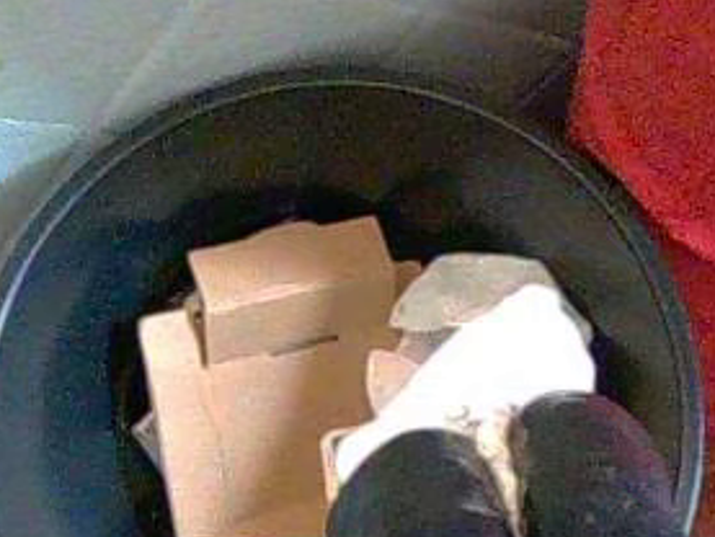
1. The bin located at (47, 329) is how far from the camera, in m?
0.479 m.
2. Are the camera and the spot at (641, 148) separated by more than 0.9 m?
No.
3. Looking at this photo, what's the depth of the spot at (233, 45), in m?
About 0.441 m from the camera.
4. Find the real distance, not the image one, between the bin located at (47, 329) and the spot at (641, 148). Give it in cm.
Just about 26.7 cm.
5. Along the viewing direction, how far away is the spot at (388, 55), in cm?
Looks like 49.3 cm.
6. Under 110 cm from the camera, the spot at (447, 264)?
Yes.
